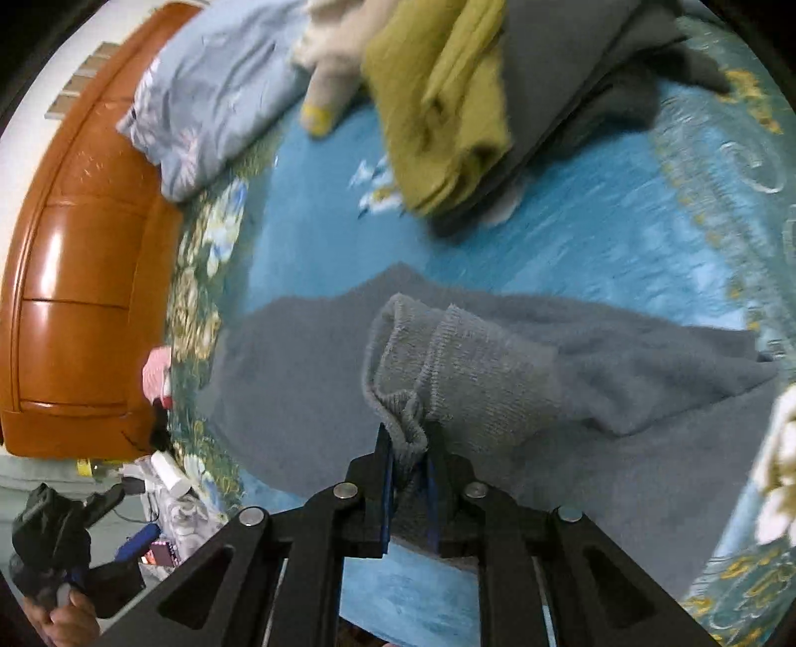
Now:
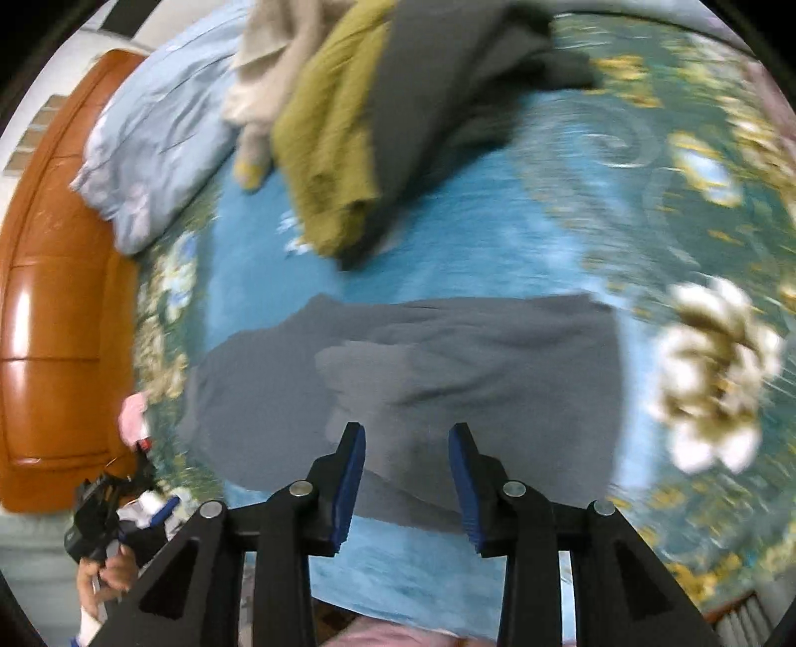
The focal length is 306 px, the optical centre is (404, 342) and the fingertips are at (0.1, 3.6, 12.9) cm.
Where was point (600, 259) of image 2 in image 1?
[742, 289]
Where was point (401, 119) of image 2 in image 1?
[544, 60]
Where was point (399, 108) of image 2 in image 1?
[543, 47]
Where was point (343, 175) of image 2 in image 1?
[465, 109]
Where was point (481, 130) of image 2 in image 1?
[621, 105]
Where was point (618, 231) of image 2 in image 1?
[759, 262]
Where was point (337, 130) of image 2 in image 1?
[463, 51]
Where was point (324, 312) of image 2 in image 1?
[402, 288]
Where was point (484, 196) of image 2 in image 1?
[622, 183]
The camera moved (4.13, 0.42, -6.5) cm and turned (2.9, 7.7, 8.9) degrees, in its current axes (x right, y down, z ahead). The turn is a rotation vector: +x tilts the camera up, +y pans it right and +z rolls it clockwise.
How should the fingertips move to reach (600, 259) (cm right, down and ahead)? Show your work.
Match in image 1: (742, 289)
Lens distortion: too large to triangulate
Depth ≈ 18.8 cm
Right of the camera ≈ 14.7 cm
Down from the camera ≈ -6.3 cm
Offset = (right, down, depth) − fingertips = (14.7, -6.3, 18.8) − (0.1, 3.6, 12.9) = (14.6, -9.9, 5.9) cm
Between the fingers? no
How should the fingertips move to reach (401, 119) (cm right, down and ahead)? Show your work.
Match in image 1: (544, 60)
Lens distortion: too large to triangulate
Depth ≈ 18.2 cm
Right of the camera ≈ -0.2 cm
Down from the camera ≈ -16.5 cm
Offset = (right, down, depth) − fingertips = (-0.2, -16.5, 18.2) − (0.1, 3.6, 12.9) = (-0.3, -20.1, 5.3) cm
Between the fingers? no
